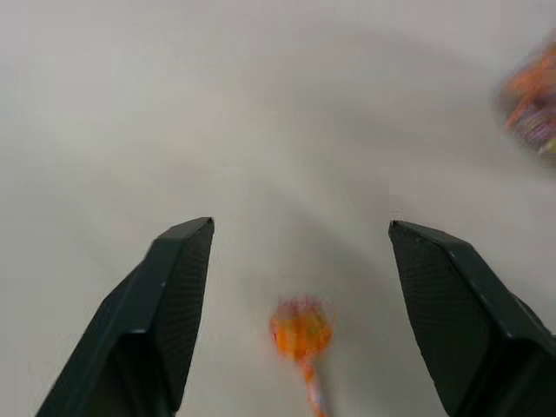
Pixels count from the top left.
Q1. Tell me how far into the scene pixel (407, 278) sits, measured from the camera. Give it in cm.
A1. 9.2 centimeters

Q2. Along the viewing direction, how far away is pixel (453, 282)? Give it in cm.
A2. 6.9 centimeters

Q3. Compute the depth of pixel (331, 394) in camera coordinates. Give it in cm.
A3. 14.6 centimeters

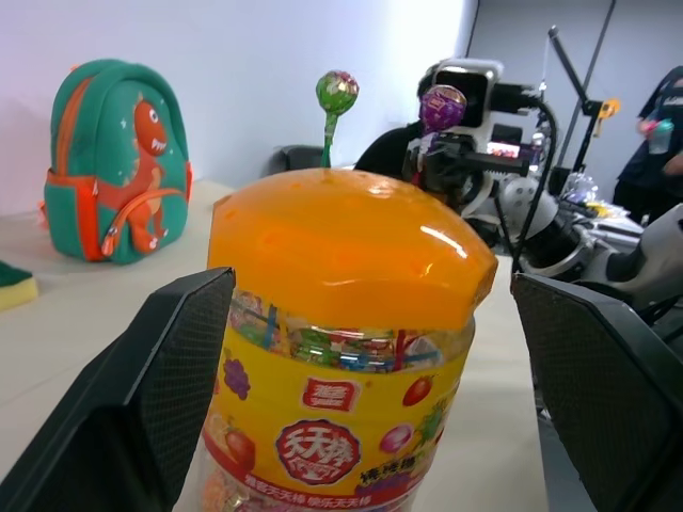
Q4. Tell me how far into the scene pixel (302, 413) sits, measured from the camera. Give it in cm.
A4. 15.2 centimeters

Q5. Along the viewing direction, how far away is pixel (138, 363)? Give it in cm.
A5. 6.0 centimeters

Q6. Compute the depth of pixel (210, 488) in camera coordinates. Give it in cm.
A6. 18.8 centimeters

